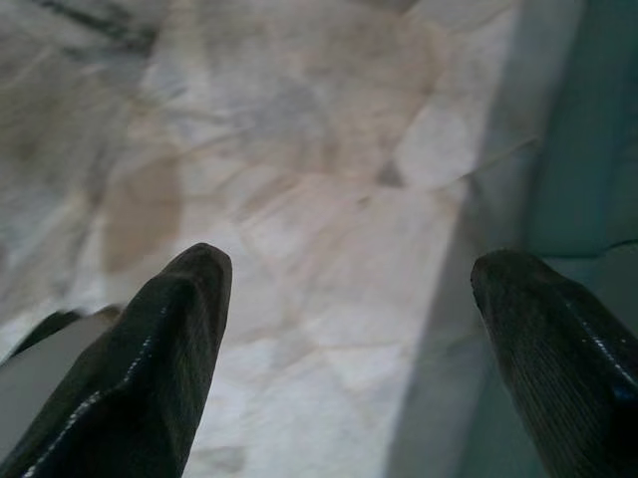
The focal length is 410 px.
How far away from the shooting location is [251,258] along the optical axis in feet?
2.170

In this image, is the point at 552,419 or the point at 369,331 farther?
the point at 369,331

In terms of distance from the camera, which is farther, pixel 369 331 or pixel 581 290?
pixel 369 331

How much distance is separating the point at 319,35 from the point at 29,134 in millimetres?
524

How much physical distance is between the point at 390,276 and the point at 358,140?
0.254 metres

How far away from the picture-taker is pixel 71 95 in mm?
666

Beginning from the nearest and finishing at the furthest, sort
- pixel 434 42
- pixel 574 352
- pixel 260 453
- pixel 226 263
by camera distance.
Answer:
pixel 574 352, pixel 226 263, pixel 260 453, pixel 434 42

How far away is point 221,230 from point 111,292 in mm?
187

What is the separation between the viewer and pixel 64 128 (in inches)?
25.86

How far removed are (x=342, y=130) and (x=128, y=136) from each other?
0.363 metres

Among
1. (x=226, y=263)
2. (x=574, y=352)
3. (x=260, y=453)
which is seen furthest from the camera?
(x=260, y=453)

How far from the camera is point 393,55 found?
769 mm

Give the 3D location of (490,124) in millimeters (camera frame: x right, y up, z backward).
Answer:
(342, 222, -803)

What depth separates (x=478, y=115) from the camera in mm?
798

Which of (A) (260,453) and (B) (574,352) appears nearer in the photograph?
(B) (574,352)

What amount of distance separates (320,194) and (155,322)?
657 mm

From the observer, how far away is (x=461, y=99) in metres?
0.789

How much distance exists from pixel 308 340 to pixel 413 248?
0.257 m

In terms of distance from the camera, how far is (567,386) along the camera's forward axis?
64 millimetres

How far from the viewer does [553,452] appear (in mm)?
68

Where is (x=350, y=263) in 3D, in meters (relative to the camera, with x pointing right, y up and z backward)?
(0.056, -0.047, -0.715)

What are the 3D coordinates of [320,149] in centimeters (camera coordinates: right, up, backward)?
(0.3, 15.5, -72.7)

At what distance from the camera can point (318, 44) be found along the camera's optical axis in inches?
29.57
